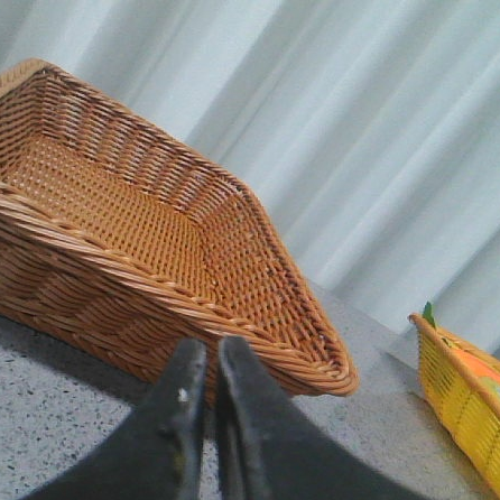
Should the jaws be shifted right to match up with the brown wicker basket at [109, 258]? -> No.
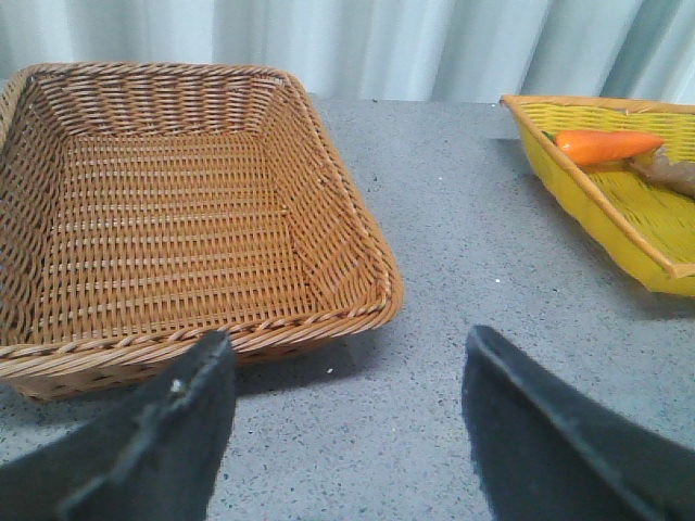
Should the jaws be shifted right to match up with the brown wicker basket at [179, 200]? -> No.
